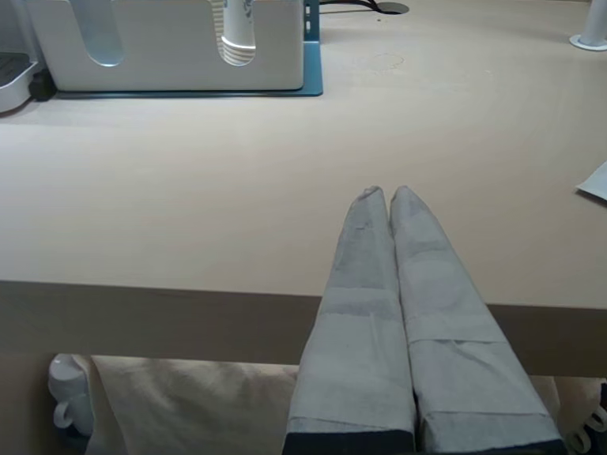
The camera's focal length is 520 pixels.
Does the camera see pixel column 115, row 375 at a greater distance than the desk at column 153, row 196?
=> yes
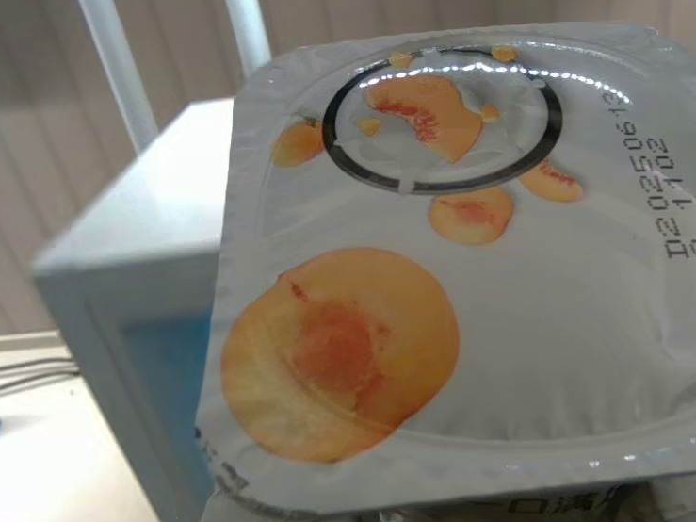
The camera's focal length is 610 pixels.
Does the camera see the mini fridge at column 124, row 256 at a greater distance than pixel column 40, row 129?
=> no
